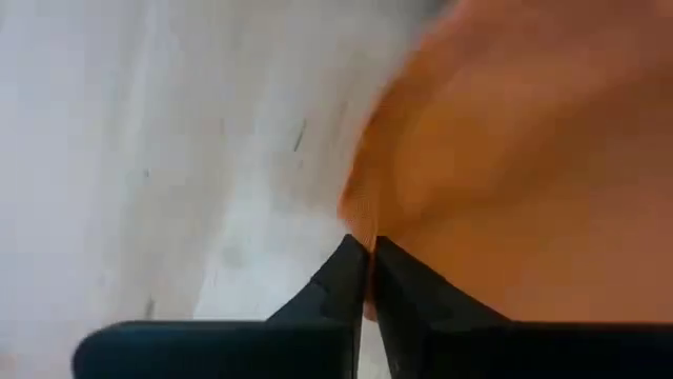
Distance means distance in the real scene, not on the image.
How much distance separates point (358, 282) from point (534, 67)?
10.2 centimetres

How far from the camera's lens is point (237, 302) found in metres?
0.153

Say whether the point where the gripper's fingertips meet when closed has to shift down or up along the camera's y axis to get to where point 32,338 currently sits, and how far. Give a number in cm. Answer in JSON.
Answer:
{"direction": "down", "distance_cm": 4.9}

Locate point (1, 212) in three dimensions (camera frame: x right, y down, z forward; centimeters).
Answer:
(-13.7, 0.8, 13.7)

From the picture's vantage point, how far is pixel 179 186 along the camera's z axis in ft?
0.446

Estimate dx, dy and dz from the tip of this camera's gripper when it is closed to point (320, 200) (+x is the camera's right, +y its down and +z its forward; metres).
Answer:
(-0.018, -0.016, 0.029)

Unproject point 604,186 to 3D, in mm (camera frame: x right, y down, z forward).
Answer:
(106, -2, 134)

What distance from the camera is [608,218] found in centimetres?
13.8

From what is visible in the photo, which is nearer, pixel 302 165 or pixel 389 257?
pixel 389 257

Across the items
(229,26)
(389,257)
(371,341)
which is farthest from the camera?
(371,341)

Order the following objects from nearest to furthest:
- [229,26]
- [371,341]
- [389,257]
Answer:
[389,257], [229,26], [371,341]

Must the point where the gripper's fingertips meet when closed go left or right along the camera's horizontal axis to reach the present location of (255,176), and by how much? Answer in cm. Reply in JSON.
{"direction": "left", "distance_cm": 4.3}

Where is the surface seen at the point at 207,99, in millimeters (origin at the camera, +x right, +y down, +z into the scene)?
(-49, -35, 126)

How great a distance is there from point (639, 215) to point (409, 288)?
0.128 meters

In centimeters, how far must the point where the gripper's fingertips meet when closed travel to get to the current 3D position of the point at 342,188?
3.6

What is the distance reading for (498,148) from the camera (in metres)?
0.127

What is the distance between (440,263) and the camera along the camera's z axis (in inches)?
5.41

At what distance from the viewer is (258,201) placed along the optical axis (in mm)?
139

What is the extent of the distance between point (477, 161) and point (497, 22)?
4.8 centimetres

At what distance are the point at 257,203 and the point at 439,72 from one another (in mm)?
86

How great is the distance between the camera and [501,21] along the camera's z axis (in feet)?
0.374

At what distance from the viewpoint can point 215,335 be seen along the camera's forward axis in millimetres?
35

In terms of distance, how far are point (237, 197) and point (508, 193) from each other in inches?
4.25

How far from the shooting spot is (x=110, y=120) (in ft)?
0.419

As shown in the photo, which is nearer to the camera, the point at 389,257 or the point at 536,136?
the point at 389,257

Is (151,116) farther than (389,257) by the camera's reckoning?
Yes

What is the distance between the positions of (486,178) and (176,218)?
0.125m
